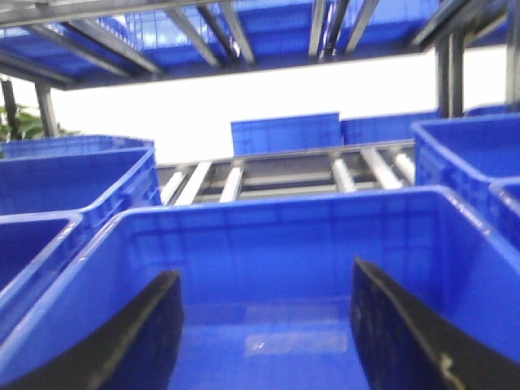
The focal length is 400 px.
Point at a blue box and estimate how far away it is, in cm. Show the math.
Position in the image: (295, 133)
Endpoints: (233, 139), (340, 129)
Apparent size = sqrt((340 - 233)**2 + (139 - 129)**2) = 107 px
Real size ~ 41.4 cm
Depth = focal length * real size / apparent size = 400 * 41.4 / 107 = 154.8 cm
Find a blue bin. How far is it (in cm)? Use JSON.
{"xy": [264, 266], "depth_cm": 54.9}
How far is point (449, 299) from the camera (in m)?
0.491
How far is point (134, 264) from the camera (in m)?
0.540
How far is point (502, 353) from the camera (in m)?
0.371
